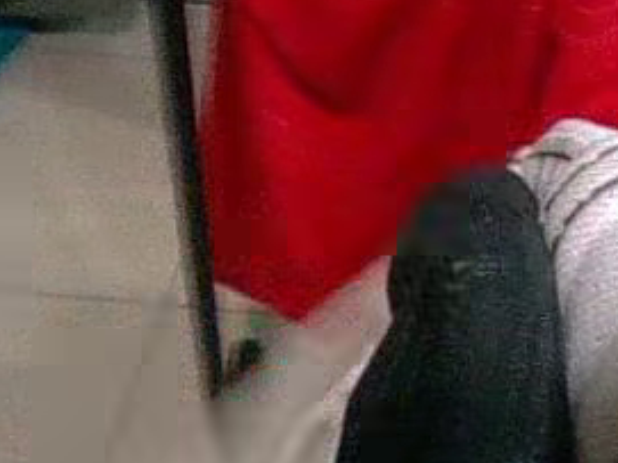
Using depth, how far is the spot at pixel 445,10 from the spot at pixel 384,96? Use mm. 95 millimetres
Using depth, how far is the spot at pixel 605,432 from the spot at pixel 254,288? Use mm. 747 millimetres
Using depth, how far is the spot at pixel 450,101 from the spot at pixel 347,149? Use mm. 119 millimetres
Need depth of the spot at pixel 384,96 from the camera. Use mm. 619 millimetres
